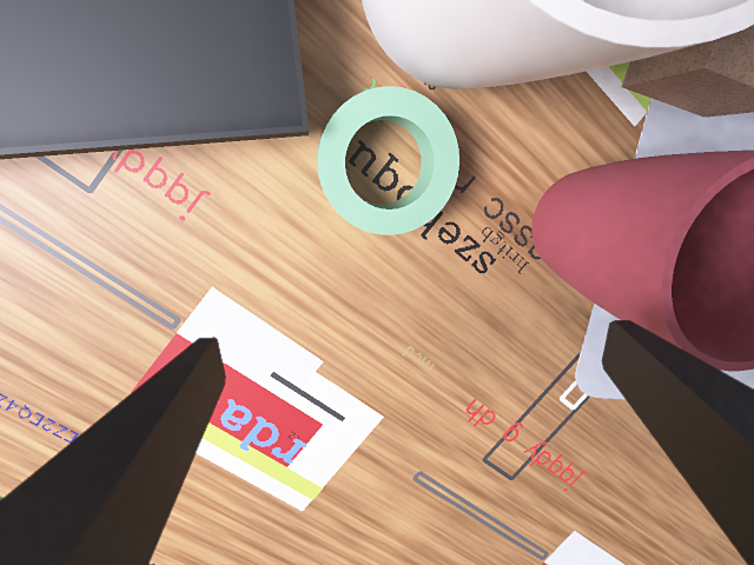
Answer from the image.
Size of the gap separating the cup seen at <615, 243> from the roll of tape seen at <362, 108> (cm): 4
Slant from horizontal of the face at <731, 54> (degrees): 0
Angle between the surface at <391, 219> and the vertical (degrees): 90
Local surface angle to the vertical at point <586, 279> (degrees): 4
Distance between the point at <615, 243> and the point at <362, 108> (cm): 9
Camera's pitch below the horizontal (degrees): 72
